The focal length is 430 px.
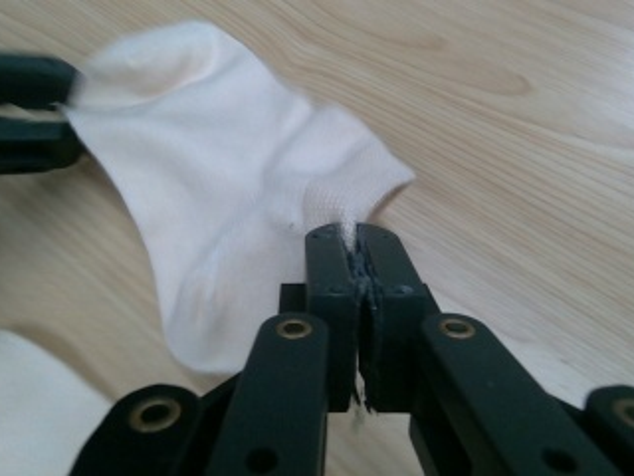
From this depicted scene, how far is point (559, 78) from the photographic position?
0.588 feet

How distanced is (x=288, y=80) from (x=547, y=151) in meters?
0.111

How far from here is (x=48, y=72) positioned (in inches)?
6.31

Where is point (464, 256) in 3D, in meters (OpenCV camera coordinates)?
(0.053, 0.007, 0.155)

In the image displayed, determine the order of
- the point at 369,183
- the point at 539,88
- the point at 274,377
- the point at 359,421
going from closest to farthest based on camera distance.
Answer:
the point at 274,377
the point at 359,421
the point at 369,183
the point at 539,88

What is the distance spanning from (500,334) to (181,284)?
0.110m

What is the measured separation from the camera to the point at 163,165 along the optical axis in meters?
0.164

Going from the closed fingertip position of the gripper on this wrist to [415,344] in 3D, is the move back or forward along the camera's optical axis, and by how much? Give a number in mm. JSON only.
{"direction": "back", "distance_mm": 36}

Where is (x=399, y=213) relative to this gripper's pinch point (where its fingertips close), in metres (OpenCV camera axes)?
(0.023, -0.016, 0.051)

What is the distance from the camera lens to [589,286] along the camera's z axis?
147 millimetres

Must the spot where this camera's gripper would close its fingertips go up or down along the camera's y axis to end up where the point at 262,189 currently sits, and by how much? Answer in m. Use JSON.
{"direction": "up", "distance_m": 0.025}

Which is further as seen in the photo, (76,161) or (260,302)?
(76,161)

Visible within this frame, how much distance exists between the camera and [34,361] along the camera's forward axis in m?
0.148

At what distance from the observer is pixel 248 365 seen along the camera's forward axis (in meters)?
0.063

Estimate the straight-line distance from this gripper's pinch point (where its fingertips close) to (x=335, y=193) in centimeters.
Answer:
4.5

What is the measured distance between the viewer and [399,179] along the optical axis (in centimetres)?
16.1

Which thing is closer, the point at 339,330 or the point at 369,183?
the point at 339,330

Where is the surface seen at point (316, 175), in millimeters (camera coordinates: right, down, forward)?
(0, -23, 162)

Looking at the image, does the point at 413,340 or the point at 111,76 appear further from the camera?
the point at 111,76

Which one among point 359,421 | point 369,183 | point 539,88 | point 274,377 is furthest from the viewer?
point 539,88

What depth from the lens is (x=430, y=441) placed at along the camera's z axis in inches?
2.81

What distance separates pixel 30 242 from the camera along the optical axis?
172 millimetres

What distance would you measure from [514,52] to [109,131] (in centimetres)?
17.1

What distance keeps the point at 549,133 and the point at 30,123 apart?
19.5 cm

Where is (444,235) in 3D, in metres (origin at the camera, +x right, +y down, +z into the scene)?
(0.047, -0.001, 0.158)

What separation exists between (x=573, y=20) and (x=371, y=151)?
0.114 m

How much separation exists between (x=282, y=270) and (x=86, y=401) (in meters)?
0.080
